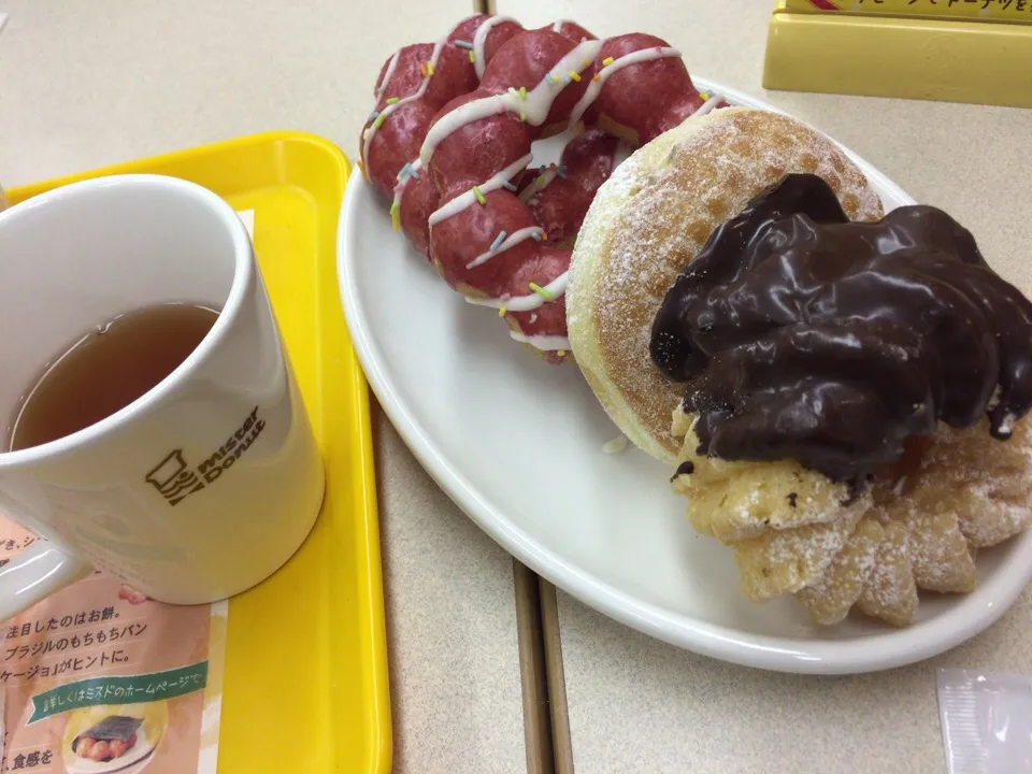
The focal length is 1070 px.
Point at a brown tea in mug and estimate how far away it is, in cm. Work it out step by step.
Position in the image: (108, 370)
Edges: (6, 439), (206, 307)
Apparent size = √((206 − 6)² + (439 − 307)²) = 240 px
True size ≈ 6.3 cm
Depth = focal length × true size / apparent size = 1070 × 6.3 / 240 = 28.1 cm
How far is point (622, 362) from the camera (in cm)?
29.7
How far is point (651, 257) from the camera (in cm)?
29.1
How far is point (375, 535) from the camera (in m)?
0.307
